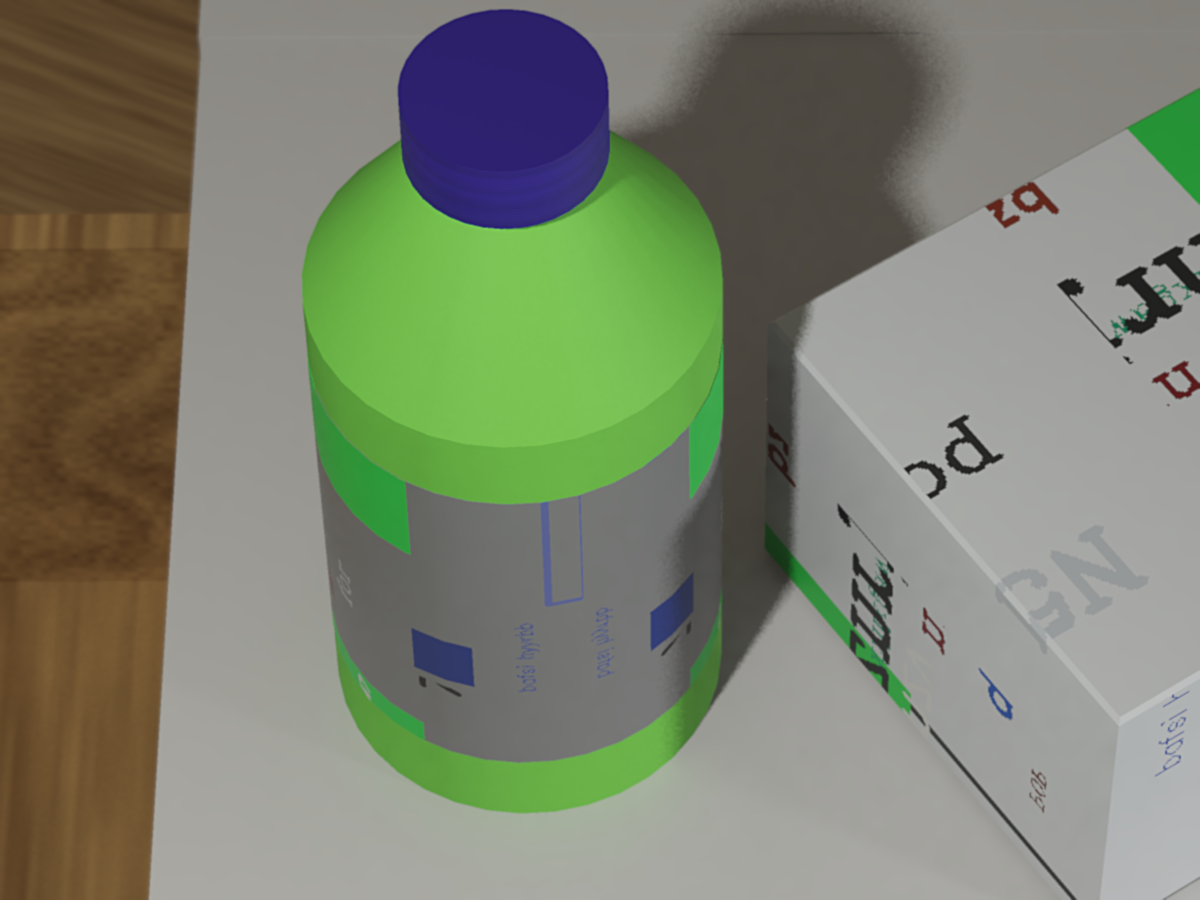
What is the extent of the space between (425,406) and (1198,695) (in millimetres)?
124

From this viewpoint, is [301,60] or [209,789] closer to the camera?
[209,789]

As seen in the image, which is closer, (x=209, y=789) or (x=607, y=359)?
(x=607, y=359)

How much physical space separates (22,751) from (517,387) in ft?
0.951

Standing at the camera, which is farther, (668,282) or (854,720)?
(854,720)

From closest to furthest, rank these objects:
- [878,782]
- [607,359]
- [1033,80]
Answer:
[607,359] < [878,782] < [1033,80]

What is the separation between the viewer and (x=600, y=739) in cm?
86.4

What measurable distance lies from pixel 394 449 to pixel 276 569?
104 mm

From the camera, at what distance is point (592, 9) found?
975mm

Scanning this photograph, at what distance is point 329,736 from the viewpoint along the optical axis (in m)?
0.886

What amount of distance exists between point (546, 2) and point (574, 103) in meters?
0.200

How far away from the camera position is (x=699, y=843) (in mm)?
873

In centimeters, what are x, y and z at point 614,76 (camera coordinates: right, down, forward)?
(0.3, -6.6, 96.7)

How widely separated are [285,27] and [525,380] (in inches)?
7.75

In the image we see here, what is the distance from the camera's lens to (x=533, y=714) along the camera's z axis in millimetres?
854

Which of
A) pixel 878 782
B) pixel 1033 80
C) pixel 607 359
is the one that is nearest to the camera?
pixel 607 359

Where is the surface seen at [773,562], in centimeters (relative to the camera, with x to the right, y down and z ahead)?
(2.9, 1.8, 90.5)

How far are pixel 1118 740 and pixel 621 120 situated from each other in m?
0.192

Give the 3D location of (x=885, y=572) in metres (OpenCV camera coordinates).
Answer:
(0.045, 0.019, 0.863)

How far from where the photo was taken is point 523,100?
2.556 feet

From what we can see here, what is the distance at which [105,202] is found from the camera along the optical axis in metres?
1.346

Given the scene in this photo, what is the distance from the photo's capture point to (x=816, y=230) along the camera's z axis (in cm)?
94.6

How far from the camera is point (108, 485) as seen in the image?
3.461ft
